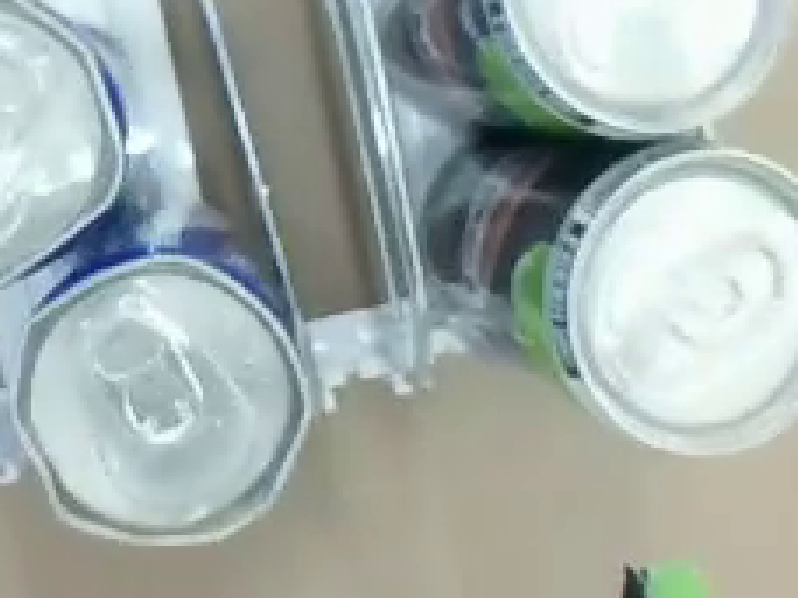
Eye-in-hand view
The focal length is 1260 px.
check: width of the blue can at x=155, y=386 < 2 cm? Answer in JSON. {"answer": false}
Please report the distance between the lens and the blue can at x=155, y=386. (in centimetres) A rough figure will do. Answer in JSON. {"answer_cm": 21}
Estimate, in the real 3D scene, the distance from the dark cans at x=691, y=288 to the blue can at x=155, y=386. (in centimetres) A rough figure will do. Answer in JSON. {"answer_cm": 9}
